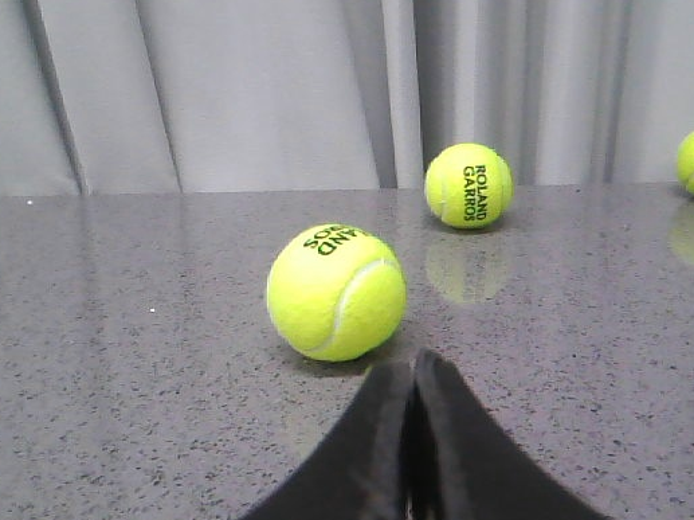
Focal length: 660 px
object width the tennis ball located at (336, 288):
0.066 m
